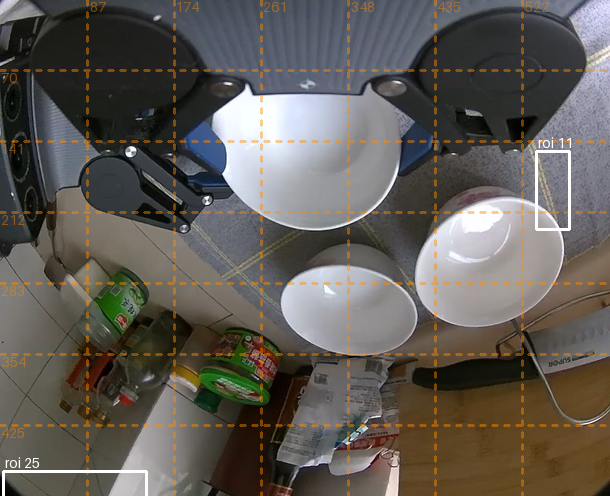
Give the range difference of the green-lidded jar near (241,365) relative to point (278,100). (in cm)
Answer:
17.0 centimeters
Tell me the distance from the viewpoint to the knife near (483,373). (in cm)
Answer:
19.5 centimeters
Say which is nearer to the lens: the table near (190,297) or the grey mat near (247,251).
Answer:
the grey mat
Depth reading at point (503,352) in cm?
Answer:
20.5 centimeters
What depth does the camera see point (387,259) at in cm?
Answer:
21.2 centimeters
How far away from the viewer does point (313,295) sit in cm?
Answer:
25.3 centimeters
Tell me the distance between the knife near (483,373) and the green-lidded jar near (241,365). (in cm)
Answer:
27.5 centimeters
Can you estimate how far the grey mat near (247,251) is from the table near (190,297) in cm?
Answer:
15.3 centimeters
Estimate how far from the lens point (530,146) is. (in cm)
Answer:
14.3 centimeters
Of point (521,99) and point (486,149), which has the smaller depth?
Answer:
point (521,99)
